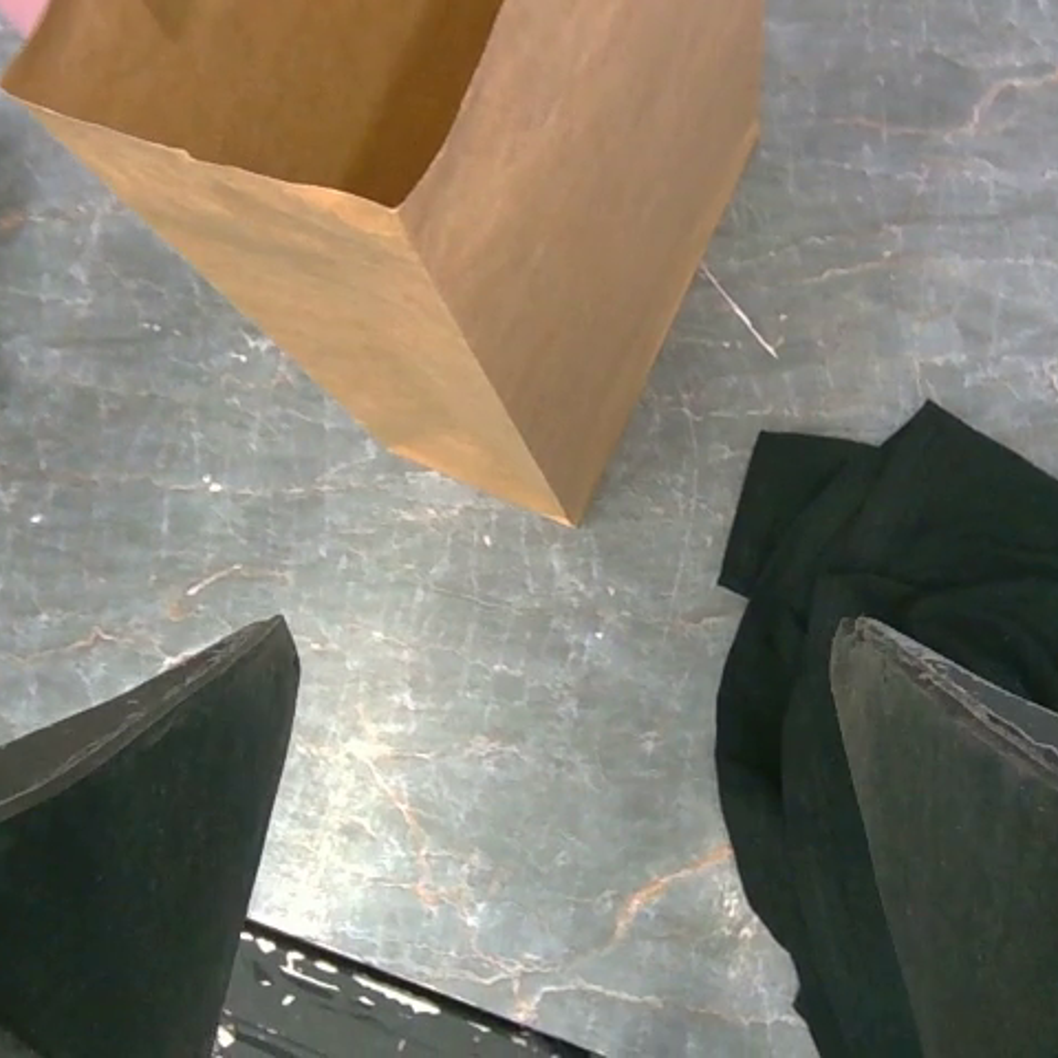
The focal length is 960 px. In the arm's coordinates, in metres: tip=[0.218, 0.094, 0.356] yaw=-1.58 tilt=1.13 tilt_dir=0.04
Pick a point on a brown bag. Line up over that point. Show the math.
Brown bag: pixel (435, 170)
Spot straight below the gripper: (646, 726)
Gap right in the image: about -0.035 m
Gap up in the image: about 0.116 m
Image right, in the arm's axes = (cos(yaw), sin(yaw)) = (cos(-1.58), sin(-1.58)) = (-0.009, -1.000)
Image up, in the arm's axes = (-sin(yaw), cos(yaw)) = (1.000, -0.009)
Move = gap right * image right + gap up * image up = -0.035 * (-0.009, -1.000) + 0.116 * (1.000, -0.009) = (0.116, 0.034) m
Target = tip + move = (0.218, 0.094) + (0.116, 0.034) = (0.334, 0.128) m
Length of the move = sqrt(0.116^2 + 0.034^2) = 0.121 m
Lined up already (within 0.02 m)? 0.121 >= 0.02, so no
